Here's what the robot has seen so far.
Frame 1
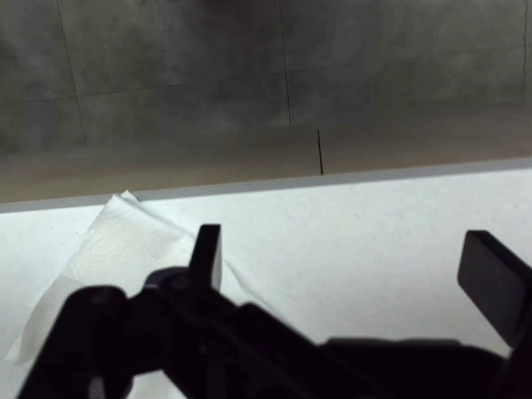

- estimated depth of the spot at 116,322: 9.9 centimeters
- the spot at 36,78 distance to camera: 127.6 centimeters
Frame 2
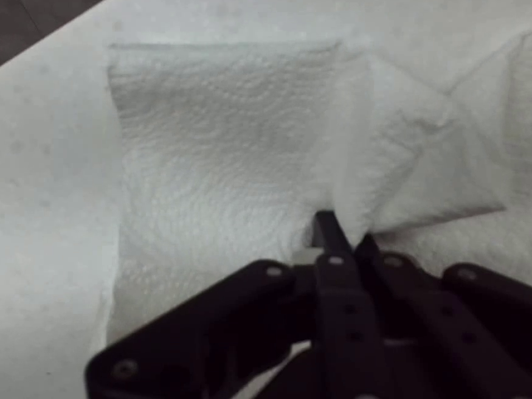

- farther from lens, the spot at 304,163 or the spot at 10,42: the spot at 10,42
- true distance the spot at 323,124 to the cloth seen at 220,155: 4.0 centimeters
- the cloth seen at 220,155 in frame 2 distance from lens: 16.7 centimeters
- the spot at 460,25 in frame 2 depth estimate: 13.9 centimeters
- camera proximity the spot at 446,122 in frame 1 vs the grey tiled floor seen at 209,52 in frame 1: the spot at 446,122 in frame 1
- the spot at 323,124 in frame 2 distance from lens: 16.3 centimeters
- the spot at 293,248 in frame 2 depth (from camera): 18.0 centimeters
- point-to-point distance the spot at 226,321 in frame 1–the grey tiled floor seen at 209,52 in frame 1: 119.8 centimeters
